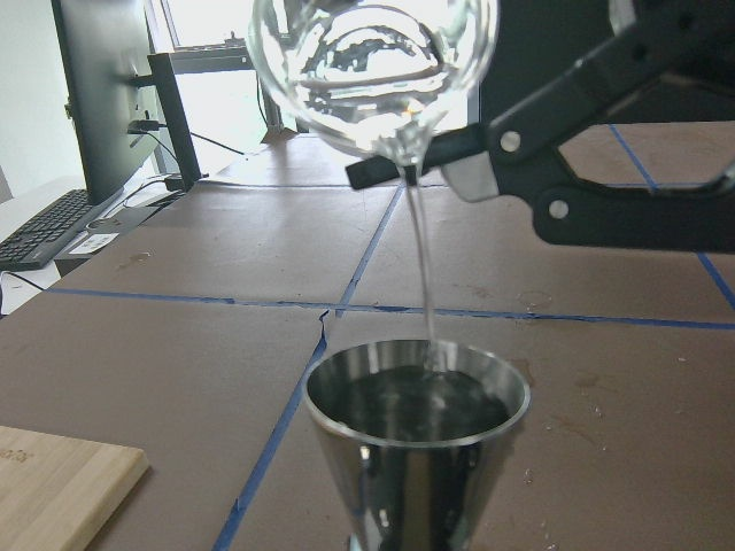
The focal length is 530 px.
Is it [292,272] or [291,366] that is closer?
[291,366]

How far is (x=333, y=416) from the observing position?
125mm

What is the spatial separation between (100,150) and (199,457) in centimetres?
64.4

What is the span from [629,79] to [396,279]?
0.524m

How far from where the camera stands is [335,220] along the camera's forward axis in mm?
815

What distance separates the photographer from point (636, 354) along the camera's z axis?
0.478m

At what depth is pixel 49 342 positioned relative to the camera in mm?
576

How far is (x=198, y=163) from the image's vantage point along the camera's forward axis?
3.664 ft

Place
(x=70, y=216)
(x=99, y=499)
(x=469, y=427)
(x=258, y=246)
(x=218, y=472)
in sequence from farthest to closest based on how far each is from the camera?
(x=70, y=216), (x=258, y=246), (x=218, y=472), (x=99, y=499), (x=469, y=427)

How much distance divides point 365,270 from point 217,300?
0.596 ft

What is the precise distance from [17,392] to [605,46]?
1.862 ft

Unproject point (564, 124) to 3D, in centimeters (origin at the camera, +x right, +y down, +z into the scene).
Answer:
(4.6, -3.6, 12.5)

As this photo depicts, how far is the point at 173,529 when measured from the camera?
0.356 meters

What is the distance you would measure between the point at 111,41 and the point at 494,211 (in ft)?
2.328

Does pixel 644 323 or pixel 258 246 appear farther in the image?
pixel 258 246

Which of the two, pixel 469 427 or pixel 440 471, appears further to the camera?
pixel 469 427

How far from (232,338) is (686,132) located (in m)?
1.010

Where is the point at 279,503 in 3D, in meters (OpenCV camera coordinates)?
(-0.061, 0.156, 0.369)

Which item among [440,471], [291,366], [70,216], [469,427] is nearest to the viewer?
[440,471]

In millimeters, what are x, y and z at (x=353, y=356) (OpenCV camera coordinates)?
(-4, 19, 131)

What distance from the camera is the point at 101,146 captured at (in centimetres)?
86.9

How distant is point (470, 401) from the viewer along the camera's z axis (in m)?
0.127

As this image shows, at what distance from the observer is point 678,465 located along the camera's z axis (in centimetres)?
36.9
